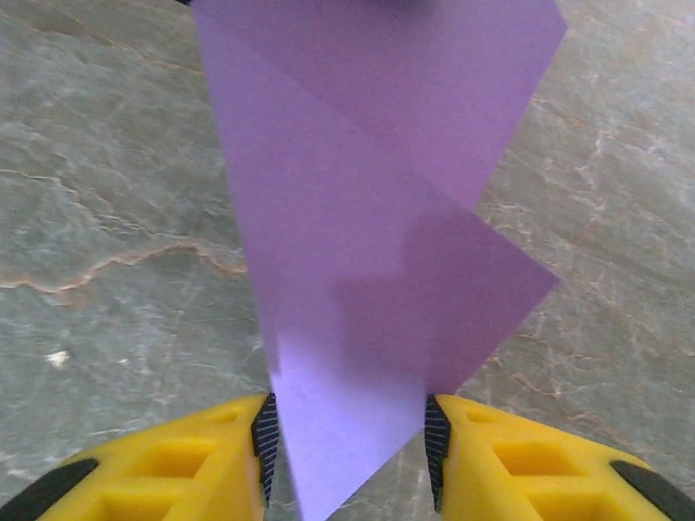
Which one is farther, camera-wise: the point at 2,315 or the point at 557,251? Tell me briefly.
The more distant is the point at 557,251.
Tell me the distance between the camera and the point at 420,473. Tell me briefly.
Approximately 0.135 m.
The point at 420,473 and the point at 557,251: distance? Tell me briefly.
Close to 0.118 m.
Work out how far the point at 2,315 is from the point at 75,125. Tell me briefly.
The distance is about 0.081 m.
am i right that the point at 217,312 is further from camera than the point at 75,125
no
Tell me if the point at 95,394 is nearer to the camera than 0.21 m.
yes
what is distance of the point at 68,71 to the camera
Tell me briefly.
0.181 m from the camera.
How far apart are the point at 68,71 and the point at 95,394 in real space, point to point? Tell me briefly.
0.141 m
